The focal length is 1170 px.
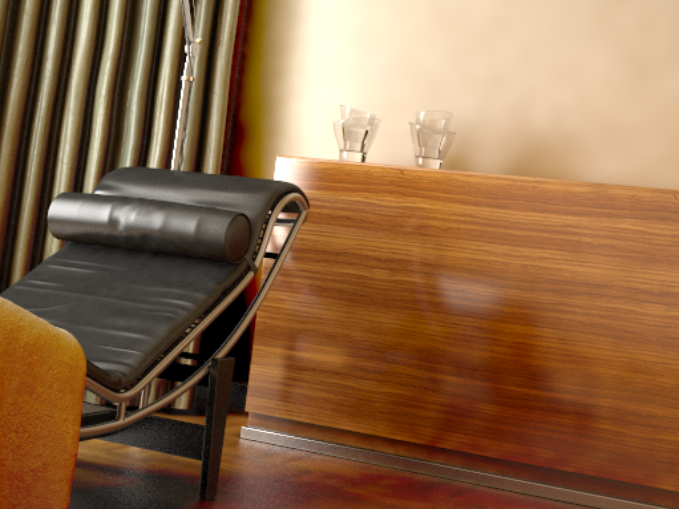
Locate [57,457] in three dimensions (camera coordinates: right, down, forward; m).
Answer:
(-0.54, 0.39, 2.38)

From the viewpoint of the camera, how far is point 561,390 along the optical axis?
334cm

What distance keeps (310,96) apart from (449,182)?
0.91m

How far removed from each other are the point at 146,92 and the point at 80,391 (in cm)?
182

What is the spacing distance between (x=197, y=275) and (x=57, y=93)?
53.2 inches

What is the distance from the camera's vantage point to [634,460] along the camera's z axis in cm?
325

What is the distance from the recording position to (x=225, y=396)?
2963 mm

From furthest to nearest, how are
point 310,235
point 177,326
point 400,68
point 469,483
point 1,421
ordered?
point 400,68 → point 310,235 → point 469,483 → point 177,326 → point 1,421

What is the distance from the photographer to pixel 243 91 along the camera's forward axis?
4.35 meters

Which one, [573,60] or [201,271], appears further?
[573,60]

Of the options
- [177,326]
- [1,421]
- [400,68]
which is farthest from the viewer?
[400,68]

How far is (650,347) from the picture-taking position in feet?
10.6

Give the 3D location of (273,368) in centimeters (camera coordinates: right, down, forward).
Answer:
(-20, 35, 375)

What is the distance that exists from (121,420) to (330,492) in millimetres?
741

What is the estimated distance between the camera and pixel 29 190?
400 centimetres

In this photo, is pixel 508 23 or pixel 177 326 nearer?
pixel 177 326

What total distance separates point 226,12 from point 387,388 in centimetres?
147

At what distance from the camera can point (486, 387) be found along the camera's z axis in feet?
11.3

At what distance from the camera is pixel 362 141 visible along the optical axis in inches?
149

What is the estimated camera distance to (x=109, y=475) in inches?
123

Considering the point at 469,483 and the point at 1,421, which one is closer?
the point at 1,421

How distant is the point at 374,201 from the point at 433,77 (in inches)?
25.1

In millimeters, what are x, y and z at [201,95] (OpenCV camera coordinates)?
(-480, -556, 4095)
